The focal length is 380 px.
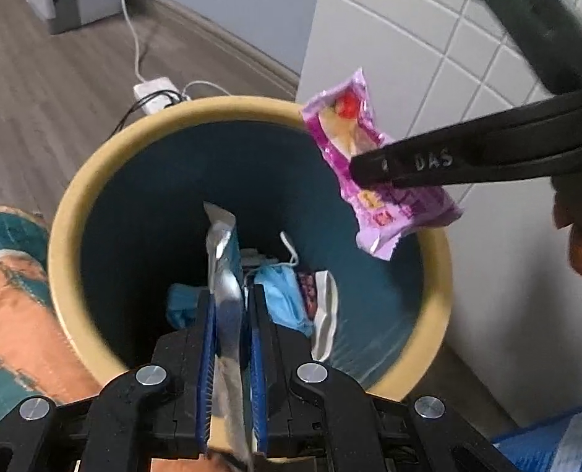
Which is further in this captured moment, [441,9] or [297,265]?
[297,265]

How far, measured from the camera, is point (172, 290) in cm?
34.7

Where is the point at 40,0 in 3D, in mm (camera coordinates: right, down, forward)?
(-676, -653, 737)

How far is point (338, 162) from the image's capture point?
0.223 metres

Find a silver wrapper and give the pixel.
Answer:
(224, 287)

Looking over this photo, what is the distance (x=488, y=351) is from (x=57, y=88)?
3.002ft

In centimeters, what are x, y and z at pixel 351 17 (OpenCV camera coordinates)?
(7.4, -23.5, 36.4)

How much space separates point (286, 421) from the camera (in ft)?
0.221

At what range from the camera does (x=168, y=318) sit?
324 millimetres

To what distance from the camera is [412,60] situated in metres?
0.342

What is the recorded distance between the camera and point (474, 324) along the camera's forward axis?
17.57 inches

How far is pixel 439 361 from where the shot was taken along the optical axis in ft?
1.606

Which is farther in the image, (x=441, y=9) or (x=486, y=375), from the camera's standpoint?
(x=486, y=375)

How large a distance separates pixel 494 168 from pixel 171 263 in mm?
318

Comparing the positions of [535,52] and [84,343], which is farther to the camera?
[84,343]

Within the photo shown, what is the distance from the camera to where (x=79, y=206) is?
21.3 centimetres

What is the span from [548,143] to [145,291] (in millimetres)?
323

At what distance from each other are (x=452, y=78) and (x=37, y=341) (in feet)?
1.297
